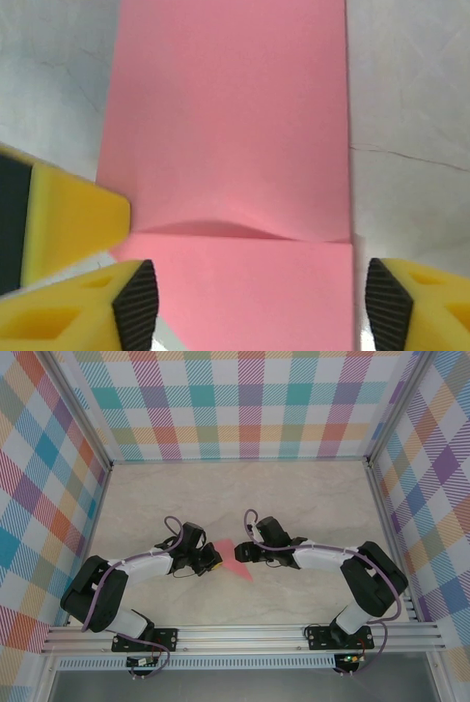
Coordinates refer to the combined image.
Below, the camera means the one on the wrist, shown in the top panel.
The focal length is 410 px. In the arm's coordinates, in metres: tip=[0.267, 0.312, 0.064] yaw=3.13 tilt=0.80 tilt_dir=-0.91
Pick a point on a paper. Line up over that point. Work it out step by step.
Paper: at (238, 115)
Spot straight below the gripper: (345, 248)
Offset right in the picture ≈ -0.041 m
Offset up in the picture ≈ 0.049 m
Picture right, in the arm's axes = (cos(yaw), sin(yaw)) = (cos(3.13), sin(3.13)) = (-1.000, 0.012)
Picture up, in the arm's axes = (-sin(yaw), cos(yaw)) = (-0.012, -1.000)
Move = offset right × picture right + offset up × picture up = -0.041 × (-1.000, 0.012) + 0.049 × (-0.012, -1.000) = (0.040, -0.049) m
New position = tip + move = (0.267, 0.312) + (0.040, -0.049) = (0.307, 0.263) m
Length of the move = √(0.040² + (-0.049)²) = 0.063 m
Lined up already (within 0.02 m)? 0.063 ≥ 0.02, so no
